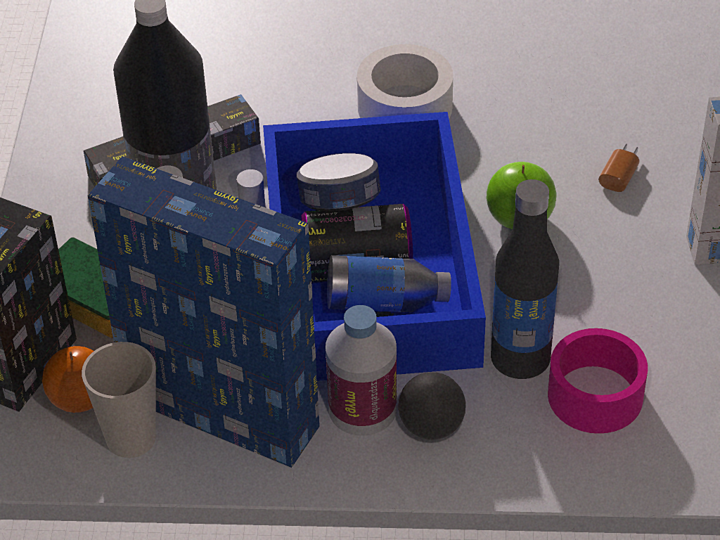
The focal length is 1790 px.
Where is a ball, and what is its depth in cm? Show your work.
Location: (432, 406)
Endpoints: (432, 372), (432, 439)
Span in pixels = 439 − 372 = 67 px
Actual span ≈ 6.3 cm
Depth = focal length × actual span ÷ span in pixels = 1790 × 6.3 ÷ 67 = 168.3 cm
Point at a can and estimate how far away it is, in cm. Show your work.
Location: (338, 182)
Endpoints: (298, 188), (379, 176)
Span in pixels = √((379 − 298)² + (188 − 176)²) = 82 px
Actual span ≈ 8.4 cm
Depth = focal length × actual span ÷ span in pixels = 1790 × 8.4 ÷ 82 = 183.4 cm
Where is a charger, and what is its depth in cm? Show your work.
Location: (619, 169)
Endpoints: (608, 189), (629, 152)
Span in pixels = √((629 − 608)² + (189 − 152)²) = 43 px
Actual span ≈ 4.9 cm
Depth = focal length × actual span ÷ span in pixels = 1790 × 4.9 ÷ 43 = 204.0 cm
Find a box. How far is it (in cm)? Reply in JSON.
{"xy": [212, 305], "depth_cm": 158.4}
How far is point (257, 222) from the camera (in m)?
1.534
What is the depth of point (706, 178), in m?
1.794
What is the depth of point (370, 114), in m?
2.013
